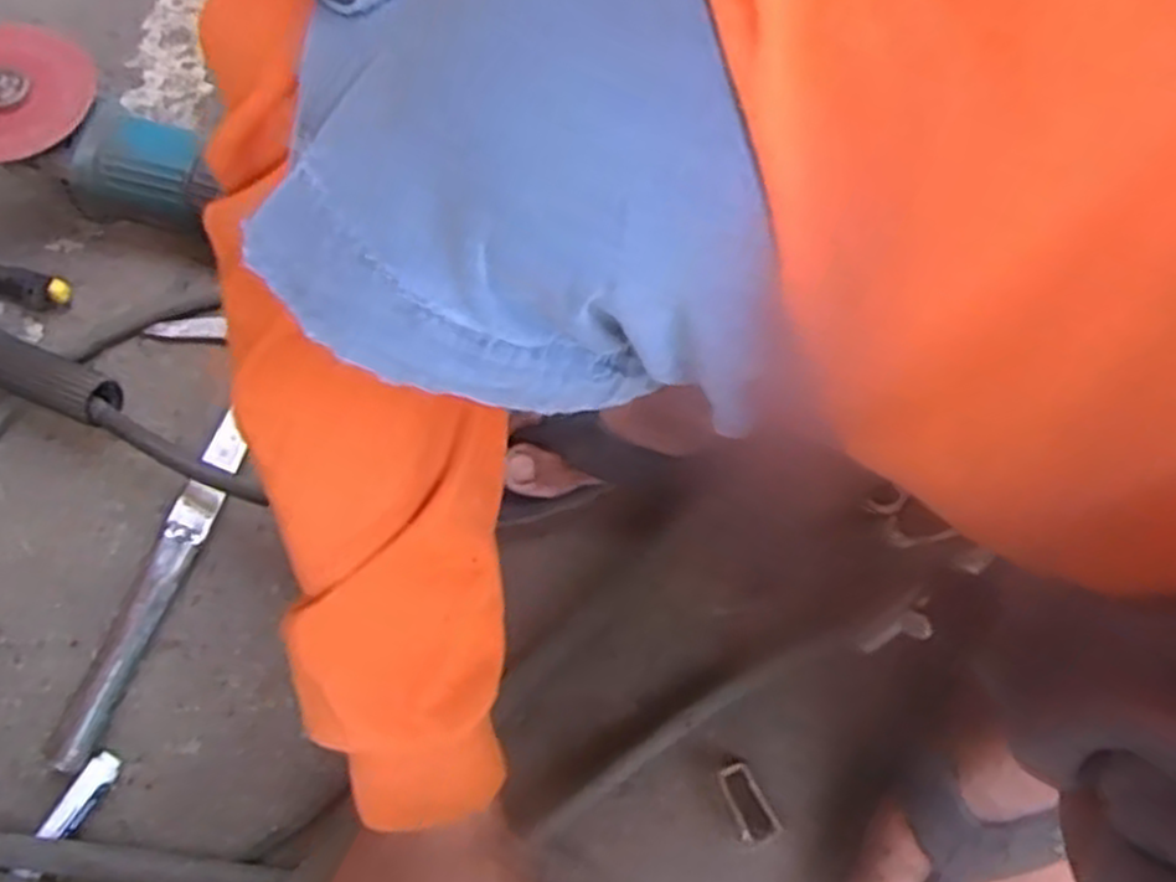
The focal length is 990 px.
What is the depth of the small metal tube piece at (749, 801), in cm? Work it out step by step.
Edges: (721, 763), (765, 842)
Physical span ≈ 4.5 cm
Apparent span = √((765 - 721)² + (842 - 763)²) = 90 px
Distance = focal length · physical span / apparent span = 990 · 4.5 / 90 = 49.5 cm
